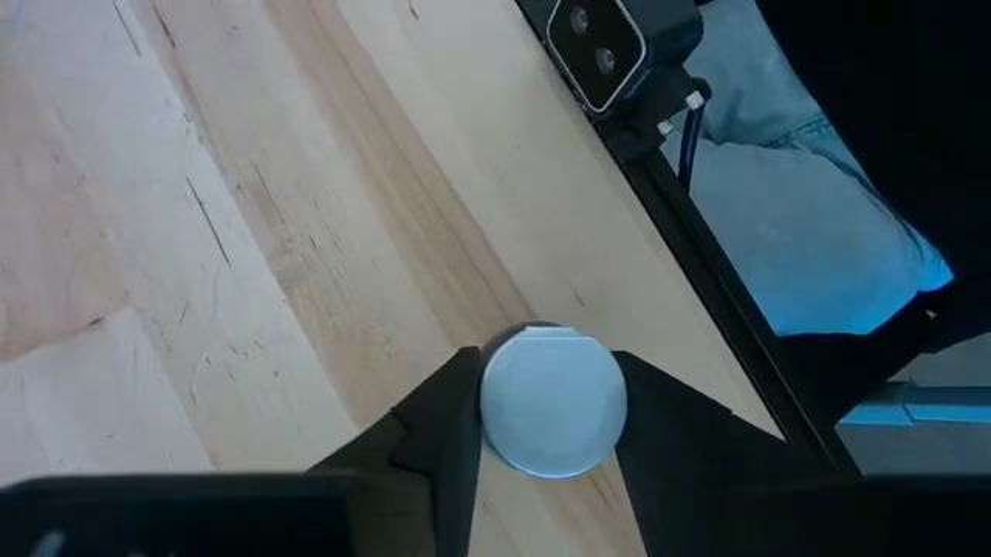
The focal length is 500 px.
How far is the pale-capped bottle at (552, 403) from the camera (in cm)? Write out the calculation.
True size ≈ 2.7 cm
Edge pixels: (552, 324), (552, 478)
Size in pixels = 478 - 324 = 154 px
Distance from the camera = focal length · true size / size in pixels = 500 · 2.7 / 154 = 8.8 cm
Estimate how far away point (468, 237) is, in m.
0.197
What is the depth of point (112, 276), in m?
0.175
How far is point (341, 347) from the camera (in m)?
0.182
